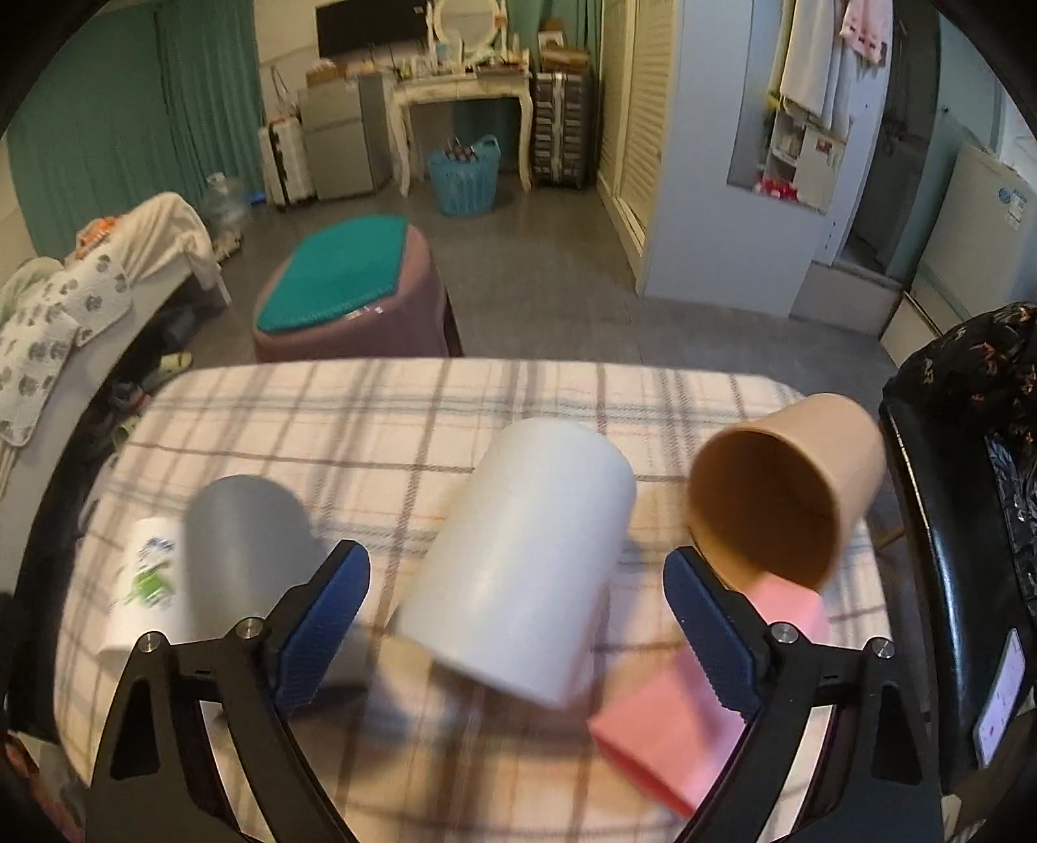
Q1. How far should the jaws open to grab the plain white cylindrical cup seen at (502, 601) (inches)?
A1. I'd estimate 2.3 inches.

Q2. Would you say the tan cup seen at (783, 487) or the plain white cylindrical cup seen at (502, 601) is farther from the camera?
A2. Farther: the tan cup

